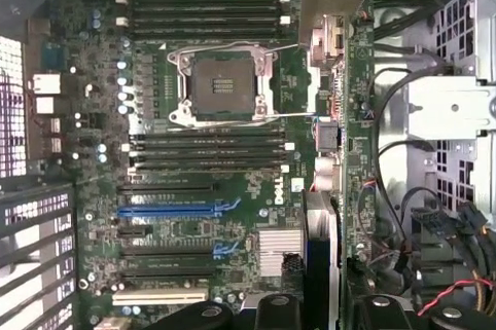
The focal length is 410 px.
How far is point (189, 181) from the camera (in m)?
0.382
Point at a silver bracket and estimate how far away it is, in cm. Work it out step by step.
Pixel: (453, 107)
Edge pixels: (463, 76), (463, 139)
Span in the image = 139 - 76 = 63 px
Real span ≈ 4.8 cm
Distance = focal length · real span / span in the image = 410 · 4.8 / 63 = 31.2 cm
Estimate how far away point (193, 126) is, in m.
0.381
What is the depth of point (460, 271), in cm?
32.0
